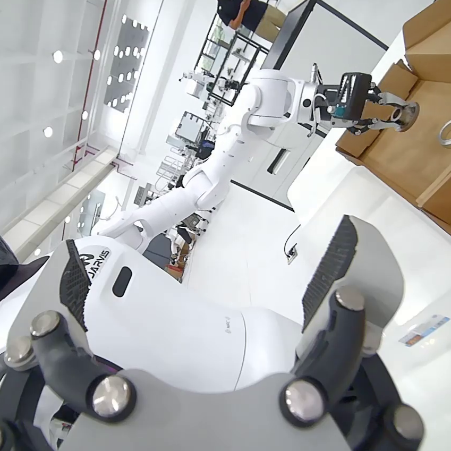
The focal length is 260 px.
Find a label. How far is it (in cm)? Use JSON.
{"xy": [434, 322], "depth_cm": 32.7}
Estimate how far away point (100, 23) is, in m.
5.849
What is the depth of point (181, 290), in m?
0.528
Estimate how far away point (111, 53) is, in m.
6.130
